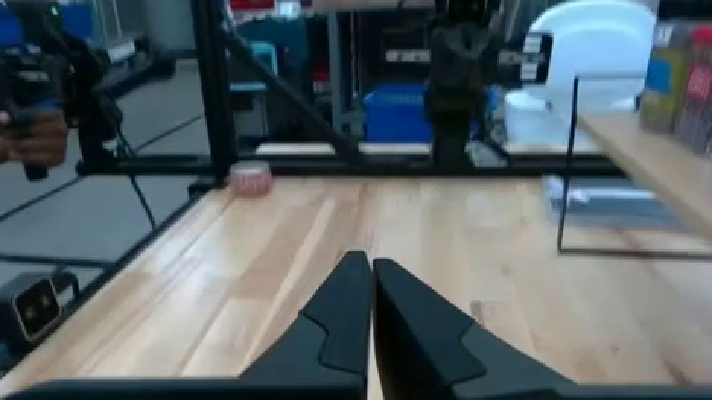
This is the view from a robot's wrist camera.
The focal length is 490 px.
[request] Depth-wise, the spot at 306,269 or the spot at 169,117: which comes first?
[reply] the spot at 306,269
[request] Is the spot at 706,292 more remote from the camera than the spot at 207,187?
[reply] no
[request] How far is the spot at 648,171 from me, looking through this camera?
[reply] approximately 328 mm
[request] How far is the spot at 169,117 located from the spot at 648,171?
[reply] approximately 4385 mm
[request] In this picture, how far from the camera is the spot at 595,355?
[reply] approximately 383 mm
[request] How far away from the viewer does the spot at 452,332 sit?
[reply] approximately 72 mm
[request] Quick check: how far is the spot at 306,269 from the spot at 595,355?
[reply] approximately 271 mm
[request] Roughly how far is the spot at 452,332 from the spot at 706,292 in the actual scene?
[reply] approximately 490 mm
